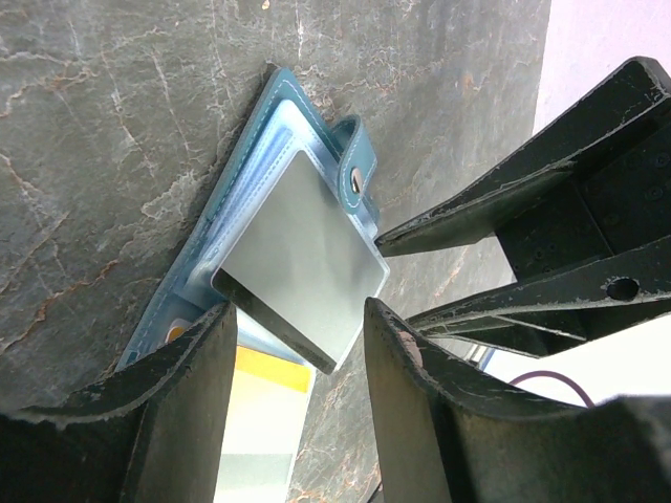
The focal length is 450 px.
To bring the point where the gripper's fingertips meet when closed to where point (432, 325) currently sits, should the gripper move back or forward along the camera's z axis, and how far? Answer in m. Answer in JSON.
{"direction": "forward", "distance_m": 0.036}

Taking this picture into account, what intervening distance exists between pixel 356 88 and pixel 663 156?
11.9cm

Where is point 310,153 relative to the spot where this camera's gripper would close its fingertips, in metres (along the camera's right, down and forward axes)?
(0.004, -0.053, 0.010)

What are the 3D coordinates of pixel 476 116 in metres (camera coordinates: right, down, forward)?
(0.105, -0.102, 0.350)

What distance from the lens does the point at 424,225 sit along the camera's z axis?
7.59 inches

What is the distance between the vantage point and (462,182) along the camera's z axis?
0.352 m

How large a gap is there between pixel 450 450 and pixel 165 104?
0.348 ft

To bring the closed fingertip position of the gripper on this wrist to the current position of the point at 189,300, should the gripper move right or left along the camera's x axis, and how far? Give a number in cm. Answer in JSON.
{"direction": "left", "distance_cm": 3.1}

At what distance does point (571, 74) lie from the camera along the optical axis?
529mm

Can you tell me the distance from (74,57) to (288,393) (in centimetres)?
13.6

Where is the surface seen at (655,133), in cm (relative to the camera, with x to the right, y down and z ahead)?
(11.8, -4.4, 17.5)

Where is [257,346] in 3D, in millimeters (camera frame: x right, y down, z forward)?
(-28, 34, 160)

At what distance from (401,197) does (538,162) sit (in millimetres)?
88

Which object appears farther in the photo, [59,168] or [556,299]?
[556,299]

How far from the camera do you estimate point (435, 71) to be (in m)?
0.268

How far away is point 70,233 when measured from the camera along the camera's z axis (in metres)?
0.103

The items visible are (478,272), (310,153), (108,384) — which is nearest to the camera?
(108,384)

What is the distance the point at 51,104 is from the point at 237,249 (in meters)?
0.062

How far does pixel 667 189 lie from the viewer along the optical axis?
17.3cm

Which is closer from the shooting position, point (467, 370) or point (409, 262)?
point (467, 370)

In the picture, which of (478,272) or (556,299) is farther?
(478,272)

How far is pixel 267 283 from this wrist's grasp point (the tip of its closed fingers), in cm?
1.4

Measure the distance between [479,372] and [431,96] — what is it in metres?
0.214

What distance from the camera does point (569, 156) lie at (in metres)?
0.179

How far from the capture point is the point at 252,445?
6.37 inches

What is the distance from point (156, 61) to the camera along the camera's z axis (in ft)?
0.371

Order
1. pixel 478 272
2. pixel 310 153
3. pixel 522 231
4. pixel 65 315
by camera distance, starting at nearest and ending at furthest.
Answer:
1. pixel 65 315
2. pixel 310 153
3. pixel 522 231
4. pixel 478 272
